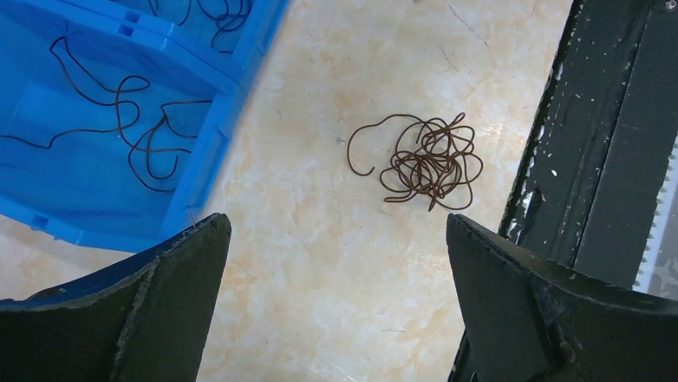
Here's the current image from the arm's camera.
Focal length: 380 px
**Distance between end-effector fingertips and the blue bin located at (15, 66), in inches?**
15.2 inches.

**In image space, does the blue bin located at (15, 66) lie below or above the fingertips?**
Above.

